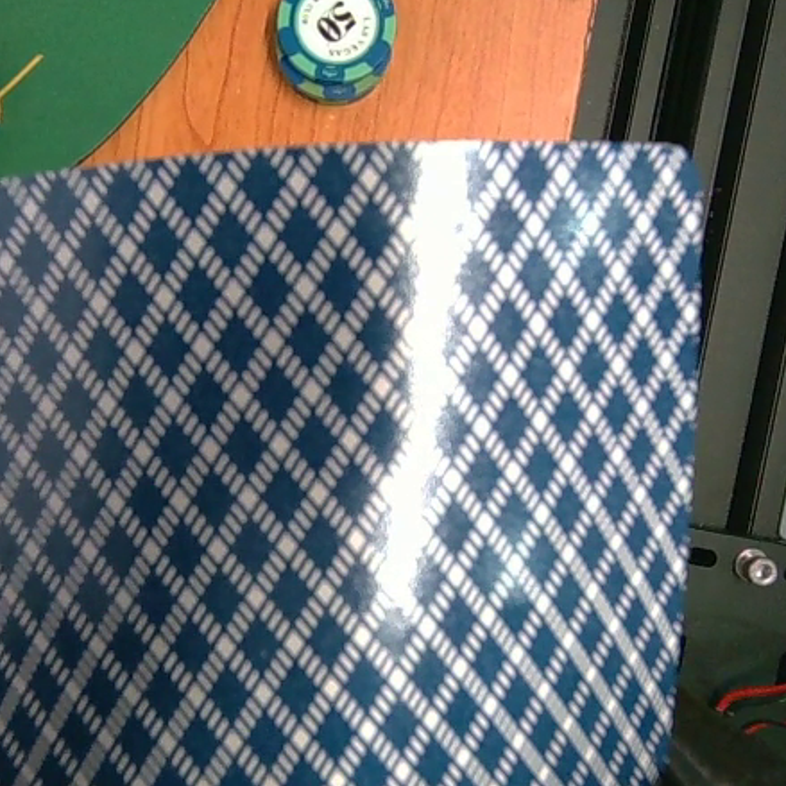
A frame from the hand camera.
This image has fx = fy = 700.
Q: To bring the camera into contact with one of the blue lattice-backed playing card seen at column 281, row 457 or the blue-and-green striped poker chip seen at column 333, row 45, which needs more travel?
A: the blue-and-green striped poker chip
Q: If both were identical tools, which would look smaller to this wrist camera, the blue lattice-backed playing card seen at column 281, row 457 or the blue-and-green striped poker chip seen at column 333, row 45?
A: the blue-and-green striped poker chip
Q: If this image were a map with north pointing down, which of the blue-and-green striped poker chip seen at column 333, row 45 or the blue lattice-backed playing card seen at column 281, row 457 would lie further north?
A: the blue lattice-backed playing card
